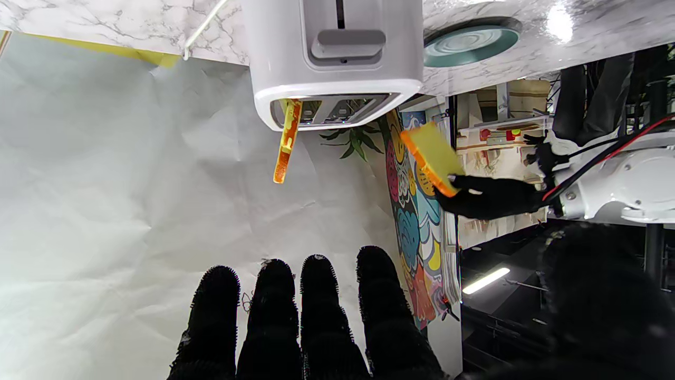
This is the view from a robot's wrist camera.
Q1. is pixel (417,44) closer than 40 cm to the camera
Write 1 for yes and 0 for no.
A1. 1

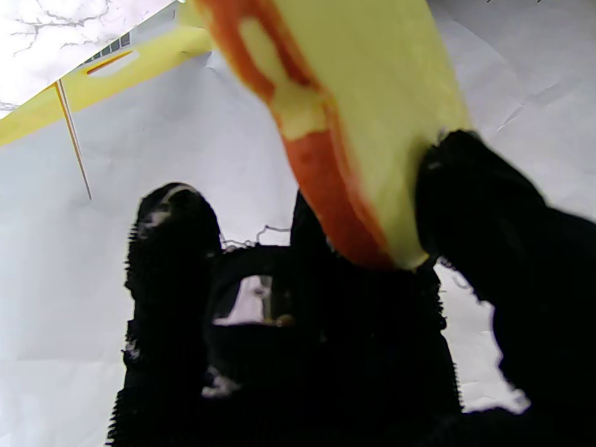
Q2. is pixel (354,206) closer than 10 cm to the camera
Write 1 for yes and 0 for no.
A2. 1

